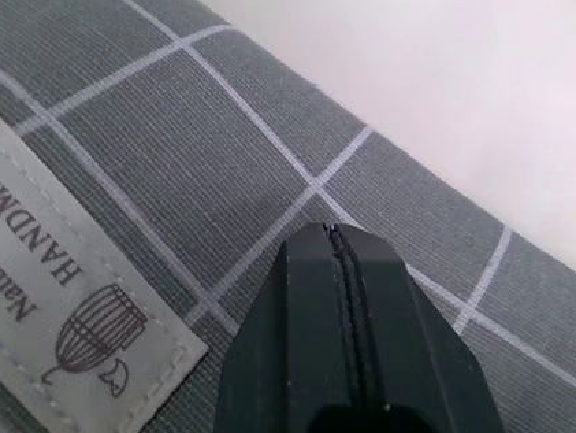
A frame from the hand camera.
the white label at (21, 278) camera depth (meters) = 0.08
the white label at (21, 278)–pixel (244, 228) distance (meters) = 0.04
estimated depth of pixel (93, 82) (meters) = 0.10
